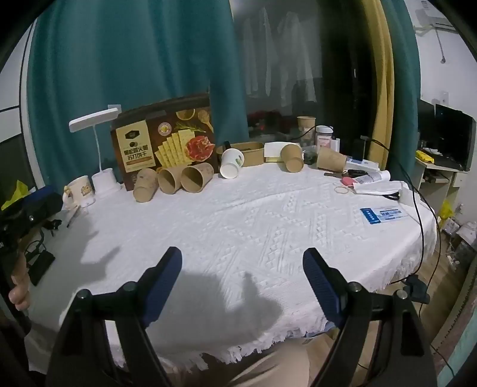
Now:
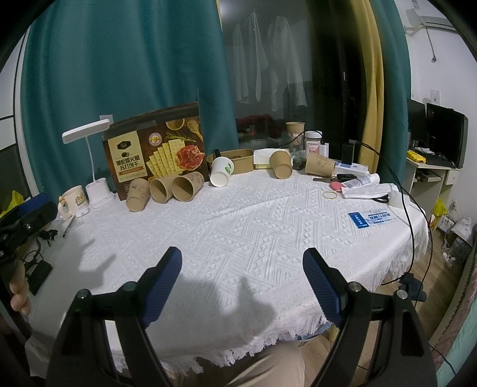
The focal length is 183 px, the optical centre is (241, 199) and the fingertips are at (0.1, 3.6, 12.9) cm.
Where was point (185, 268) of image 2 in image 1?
[194, 260]
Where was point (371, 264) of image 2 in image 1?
[383, 260]
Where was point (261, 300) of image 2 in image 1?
[273, 295]
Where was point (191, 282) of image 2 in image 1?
[200, 275]
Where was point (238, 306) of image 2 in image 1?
[249, 300]
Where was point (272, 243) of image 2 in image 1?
[285, 237]
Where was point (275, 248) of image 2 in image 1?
[287, 241]
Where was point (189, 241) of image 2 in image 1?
[199, 232]
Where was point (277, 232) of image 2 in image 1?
[289, 225]
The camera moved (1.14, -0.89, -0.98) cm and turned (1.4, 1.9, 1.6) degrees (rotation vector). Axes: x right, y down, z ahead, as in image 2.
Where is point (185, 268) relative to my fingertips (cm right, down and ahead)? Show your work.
Match in image 1: (194, 260)
Lens distortion: small
With the camera's turn undone = (194, 260) rotated by (-1.4, -1.9, -1.6) degrees = (189, 267)
Parallax in x = 189 - 185 = 4 px, too small to triangulate
Depth by eye ≈ 28.1 cm
Right of the camera ≈ -9.3 cm
Down from the camera ≈ 11.5 cm
From the fingertips = (right, down, depth) - fingertips = (-9.3, 11.5, 28.1) - (0.1, 3.6, 12.9) = (-9.4, 7.9, 15.2) cm
If I closed now, would that point be between the fingertips? no
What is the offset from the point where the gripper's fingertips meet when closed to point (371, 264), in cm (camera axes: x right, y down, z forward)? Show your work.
Match in image 1: (383, 260)
Lens distortion: too large to triangulate
Depth by eye ≈ 23.1 cm
Right of the camera ≈ 21.3 cm
Down from the camera ≈ 10.6 cm
From the fingertips = (right, down, depth) - fingertips = (21.3, 10.6, 23.1) - (0.1, 3.6, 12.9) = (21.2, 7.0, 10.2) cm
If I closed now, would that point be between the fingertips? no
